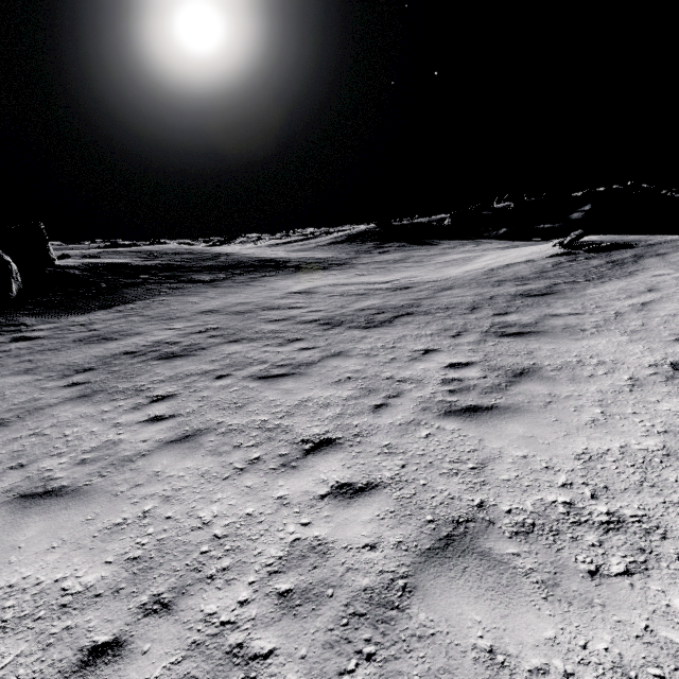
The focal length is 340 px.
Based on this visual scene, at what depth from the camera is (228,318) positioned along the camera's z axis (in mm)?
13844

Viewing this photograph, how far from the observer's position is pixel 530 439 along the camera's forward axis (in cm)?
422

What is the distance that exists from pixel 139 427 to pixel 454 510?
5245 millimetres

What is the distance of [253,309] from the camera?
15039 mm

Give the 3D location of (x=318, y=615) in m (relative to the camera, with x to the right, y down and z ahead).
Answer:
(-0.15, 1.99, 2.45)

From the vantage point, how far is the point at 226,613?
8.36ft

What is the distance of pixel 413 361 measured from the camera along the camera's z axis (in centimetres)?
739

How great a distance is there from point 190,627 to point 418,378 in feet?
16.3

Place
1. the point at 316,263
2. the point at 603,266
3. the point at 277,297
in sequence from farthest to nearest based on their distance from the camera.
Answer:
the point at 316,263, the point at 277,297, the point at 603,266

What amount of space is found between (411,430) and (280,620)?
283 cm

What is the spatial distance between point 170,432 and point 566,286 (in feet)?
41.9

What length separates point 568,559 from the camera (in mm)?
2637

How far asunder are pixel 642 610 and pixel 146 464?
5.28 meters

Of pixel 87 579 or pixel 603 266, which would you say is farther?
pixel 603 266

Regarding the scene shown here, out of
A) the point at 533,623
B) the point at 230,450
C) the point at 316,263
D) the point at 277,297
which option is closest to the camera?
the point at 533,623

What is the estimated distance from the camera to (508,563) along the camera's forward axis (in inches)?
105

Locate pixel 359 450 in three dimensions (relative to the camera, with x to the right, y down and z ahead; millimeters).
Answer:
(257, 1453, 4449)

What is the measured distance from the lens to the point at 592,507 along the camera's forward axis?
10.1 feet

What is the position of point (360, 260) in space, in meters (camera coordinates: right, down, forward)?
(1.76, -6.71, 28.81)

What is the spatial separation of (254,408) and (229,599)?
353 cm

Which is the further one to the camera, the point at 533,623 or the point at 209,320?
the point at 209,320

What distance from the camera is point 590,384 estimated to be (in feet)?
17.8

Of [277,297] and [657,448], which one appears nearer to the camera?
[657,448]
